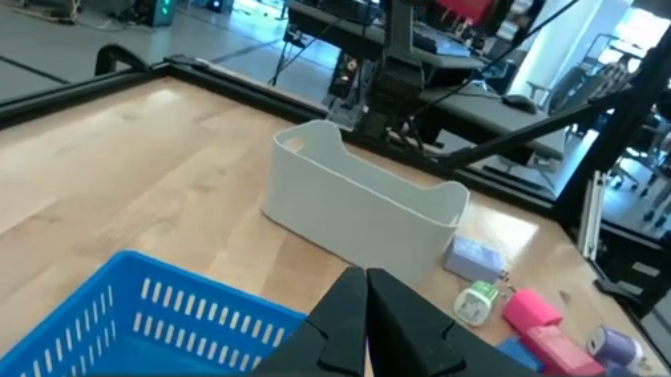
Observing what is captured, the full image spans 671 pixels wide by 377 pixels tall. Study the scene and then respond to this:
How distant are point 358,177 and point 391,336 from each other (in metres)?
0.457

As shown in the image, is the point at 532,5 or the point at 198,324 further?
the point at 532,5

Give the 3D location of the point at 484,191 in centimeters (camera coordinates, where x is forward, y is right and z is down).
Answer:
(76.9, 26.2, 0.7)

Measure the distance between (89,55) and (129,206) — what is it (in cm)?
311.8

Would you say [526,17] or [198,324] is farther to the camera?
[526,17]

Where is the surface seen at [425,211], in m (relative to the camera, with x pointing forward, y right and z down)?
(0.515, 0.107, 0.028)

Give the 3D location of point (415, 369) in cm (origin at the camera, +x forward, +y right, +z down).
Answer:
(6.6, 1.2, 2.8)

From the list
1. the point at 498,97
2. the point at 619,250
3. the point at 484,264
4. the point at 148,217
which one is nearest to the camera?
the point at 148,217

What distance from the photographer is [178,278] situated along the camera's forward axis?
25.5 cm

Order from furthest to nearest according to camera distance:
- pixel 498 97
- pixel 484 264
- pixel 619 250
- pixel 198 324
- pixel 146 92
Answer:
1. pixel 498 97
2. pixel 619 250
3. pixel 146 92
4. pixel 484 264
5. pixel 198 324

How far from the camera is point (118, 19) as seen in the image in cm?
370.3

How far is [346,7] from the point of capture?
3.710ft

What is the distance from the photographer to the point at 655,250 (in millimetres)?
800

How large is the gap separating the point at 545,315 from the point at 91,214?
1.394 ft

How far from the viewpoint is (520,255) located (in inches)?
23.26

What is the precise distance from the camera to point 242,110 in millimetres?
726

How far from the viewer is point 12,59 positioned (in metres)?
2.463

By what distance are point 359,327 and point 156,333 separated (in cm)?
23.6

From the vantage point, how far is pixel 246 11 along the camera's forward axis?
457.4cm

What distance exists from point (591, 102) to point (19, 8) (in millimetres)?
3981

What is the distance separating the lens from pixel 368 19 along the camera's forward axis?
3.634 feet

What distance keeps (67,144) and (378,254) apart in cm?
34.7

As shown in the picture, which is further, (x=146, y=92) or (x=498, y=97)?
(x=498, y=97)
